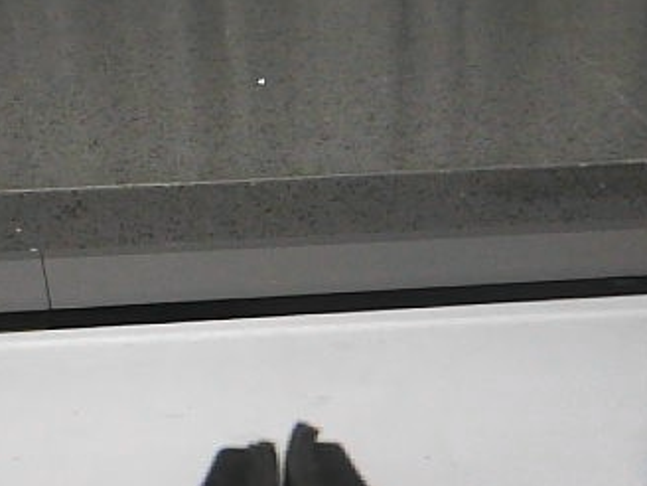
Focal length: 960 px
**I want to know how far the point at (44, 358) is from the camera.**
About 56.1 cm.

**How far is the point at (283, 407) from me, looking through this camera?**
About 52.4 cm.

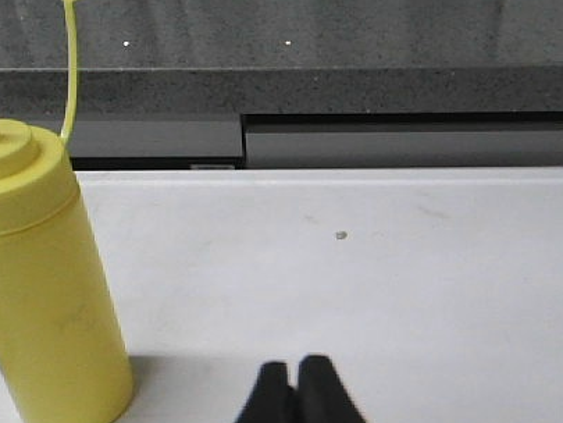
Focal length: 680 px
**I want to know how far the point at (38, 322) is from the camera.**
About 31.9 cm.

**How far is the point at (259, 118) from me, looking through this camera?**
About 59.5 cm.

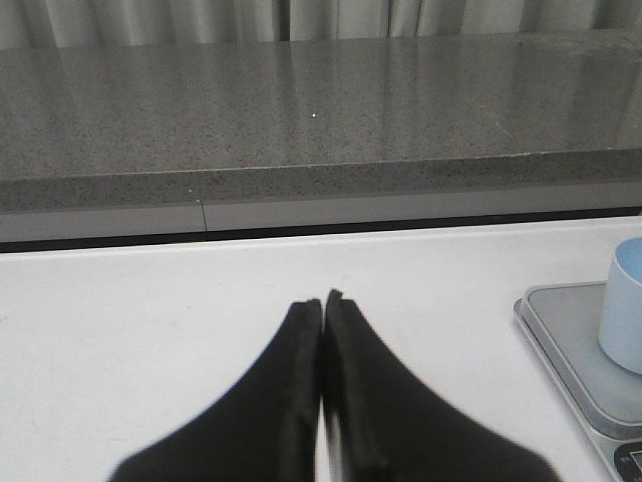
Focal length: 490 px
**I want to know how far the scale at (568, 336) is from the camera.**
About 40.2 cm.

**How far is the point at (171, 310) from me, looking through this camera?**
About 49.3 cm.

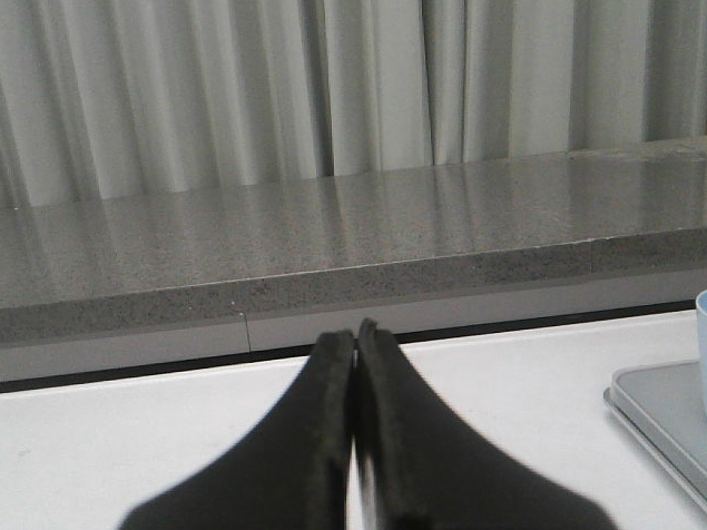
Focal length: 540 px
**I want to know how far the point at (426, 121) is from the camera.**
About 115.7 cm.

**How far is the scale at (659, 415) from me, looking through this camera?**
About 38.8 cm.

